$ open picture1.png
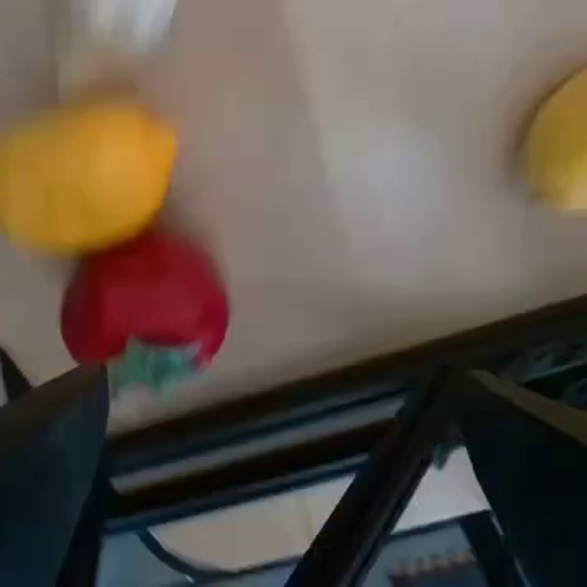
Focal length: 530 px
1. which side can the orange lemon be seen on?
left
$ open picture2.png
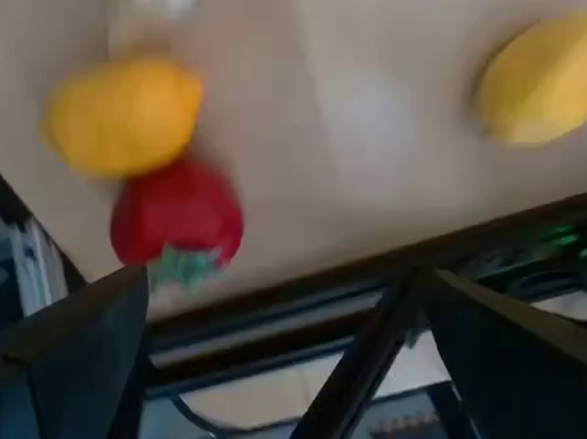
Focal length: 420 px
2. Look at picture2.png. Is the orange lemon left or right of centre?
left
